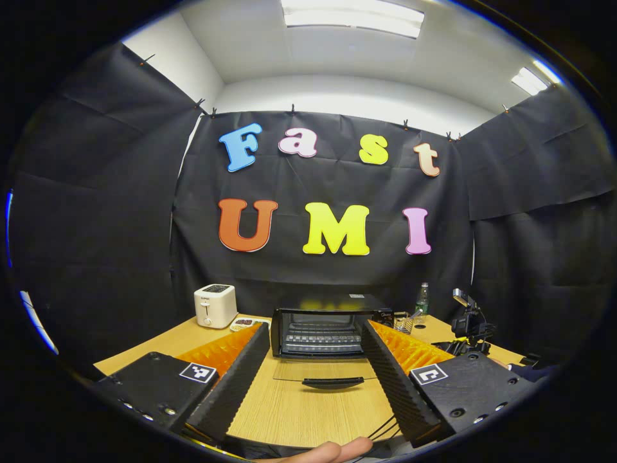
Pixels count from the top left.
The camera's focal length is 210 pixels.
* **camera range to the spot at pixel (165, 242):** 32.5 inches.
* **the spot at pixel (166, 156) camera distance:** 31.2 inches.
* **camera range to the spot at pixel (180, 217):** 35.5 inches.
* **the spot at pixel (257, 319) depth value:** 29.4 inches.
